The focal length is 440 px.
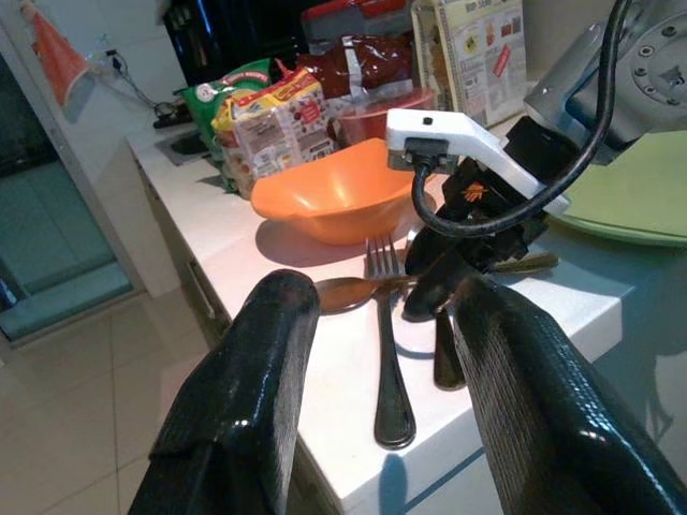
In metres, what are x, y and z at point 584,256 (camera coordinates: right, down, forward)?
(0.169, -0.001, 0.310)

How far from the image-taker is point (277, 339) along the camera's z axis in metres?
0.071

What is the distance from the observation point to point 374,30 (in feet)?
2.142

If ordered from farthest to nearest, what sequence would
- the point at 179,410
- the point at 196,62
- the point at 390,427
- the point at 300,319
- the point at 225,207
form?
the point at 196,62 → the point at 225,207 → the point at 390,427 → the point at 300,319 → the point at 179,410

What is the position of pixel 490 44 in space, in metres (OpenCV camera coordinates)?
(0.191, -0.287, 0.581)

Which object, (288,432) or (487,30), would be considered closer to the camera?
(288,432)

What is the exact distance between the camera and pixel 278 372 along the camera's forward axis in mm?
66

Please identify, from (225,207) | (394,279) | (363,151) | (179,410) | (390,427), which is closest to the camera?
(179,410)

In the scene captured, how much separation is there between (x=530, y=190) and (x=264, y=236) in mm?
312

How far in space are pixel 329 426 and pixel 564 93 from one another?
21.3cm

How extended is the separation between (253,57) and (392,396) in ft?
1.988

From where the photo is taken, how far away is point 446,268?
0.883ft

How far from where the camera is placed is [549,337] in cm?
7.0

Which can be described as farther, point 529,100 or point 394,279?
point 394,279

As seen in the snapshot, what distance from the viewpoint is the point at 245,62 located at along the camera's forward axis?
0.676 metres

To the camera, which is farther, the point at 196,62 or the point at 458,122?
the point at 196,62

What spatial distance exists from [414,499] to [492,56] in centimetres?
55.3

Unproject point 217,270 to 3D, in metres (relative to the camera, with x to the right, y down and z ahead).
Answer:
(-0.130, 0.012, 0.435)

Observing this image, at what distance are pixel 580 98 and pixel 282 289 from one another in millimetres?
200

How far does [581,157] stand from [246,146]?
0.438 m

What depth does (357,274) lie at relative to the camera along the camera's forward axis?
1.194 feet

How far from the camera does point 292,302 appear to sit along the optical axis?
0.086 meters

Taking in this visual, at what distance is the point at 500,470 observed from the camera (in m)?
0.077
